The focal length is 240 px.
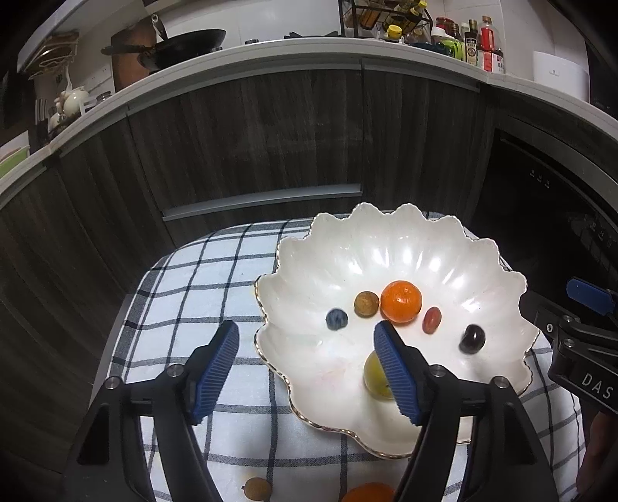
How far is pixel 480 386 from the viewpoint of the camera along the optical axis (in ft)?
0.206

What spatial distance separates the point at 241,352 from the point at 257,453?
10.8cm

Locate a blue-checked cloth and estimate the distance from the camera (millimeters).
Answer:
[193, 278], 315 millimeters

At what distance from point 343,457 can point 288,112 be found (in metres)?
0.605

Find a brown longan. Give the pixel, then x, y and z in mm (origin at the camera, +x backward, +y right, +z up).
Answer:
[366, 303], at (-238, 63, -42)

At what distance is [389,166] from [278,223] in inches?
14.73

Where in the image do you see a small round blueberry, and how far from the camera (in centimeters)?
(336,319), 23.3 centimeters

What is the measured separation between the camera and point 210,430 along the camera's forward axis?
16.8 cm

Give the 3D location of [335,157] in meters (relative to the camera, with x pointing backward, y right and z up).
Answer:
(-0.553, 0.075, 0.265)

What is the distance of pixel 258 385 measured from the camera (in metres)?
0.206

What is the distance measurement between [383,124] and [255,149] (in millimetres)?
322

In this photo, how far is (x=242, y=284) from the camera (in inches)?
11.92

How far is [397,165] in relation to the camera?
57.0 cm

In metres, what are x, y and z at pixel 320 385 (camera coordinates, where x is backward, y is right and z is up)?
(-0.184, 0.013, -0.105)

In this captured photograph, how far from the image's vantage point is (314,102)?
0.454 meters

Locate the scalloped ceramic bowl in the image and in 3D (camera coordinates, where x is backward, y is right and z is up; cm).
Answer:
(394,247), at (-29.7, 11.7, 2.0)

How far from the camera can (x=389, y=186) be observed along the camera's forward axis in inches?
24.23

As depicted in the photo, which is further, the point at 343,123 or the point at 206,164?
the point at 206,164

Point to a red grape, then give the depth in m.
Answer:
(432, 319), 0.219 m

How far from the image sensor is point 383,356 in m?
0.098

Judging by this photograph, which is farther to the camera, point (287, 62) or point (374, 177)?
point (374, 177)

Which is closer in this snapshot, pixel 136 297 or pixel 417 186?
pixel 136 297

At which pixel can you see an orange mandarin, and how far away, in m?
[401,301], 0.222 m
